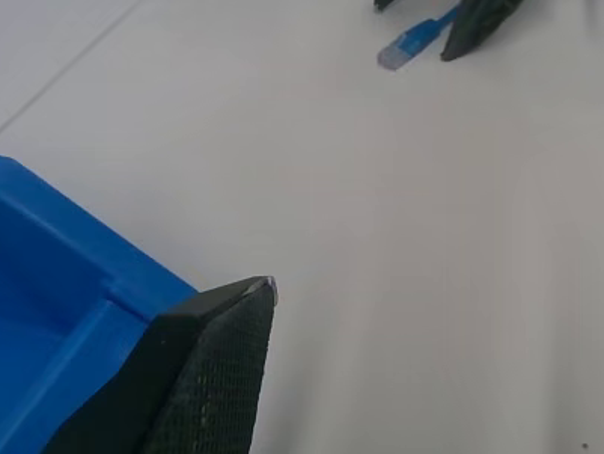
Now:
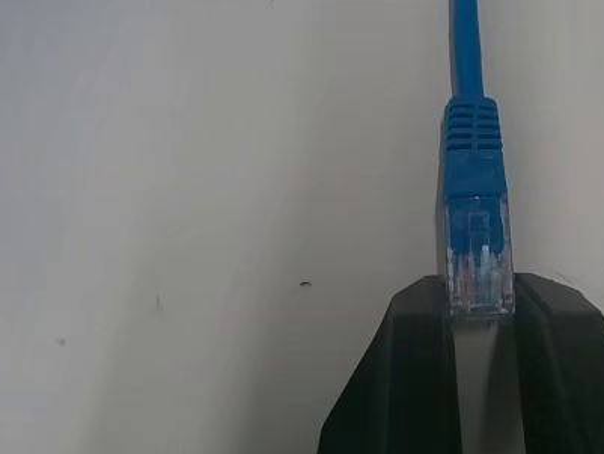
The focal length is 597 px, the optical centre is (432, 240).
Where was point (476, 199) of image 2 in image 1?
moved
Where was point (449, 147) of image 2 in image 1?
moved
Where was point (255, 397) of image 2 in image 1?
out of view
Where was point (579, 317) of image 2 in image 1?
on the gripper
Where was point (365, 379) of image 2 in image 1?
on the gripper
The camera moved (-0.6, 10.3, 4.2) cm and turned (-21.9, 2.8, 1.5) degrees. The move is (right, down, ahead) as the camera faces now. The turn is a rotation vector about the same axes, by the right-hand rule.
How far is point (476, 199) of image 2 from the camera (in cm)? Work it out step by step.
In image 1: it moved, so can't triangulate
Depth ≈ 10.0 cm
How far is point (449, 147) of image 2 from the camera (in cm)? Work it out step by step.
In image 1: it moved, so can't triangulate
Depth ≈ 10.5 cm
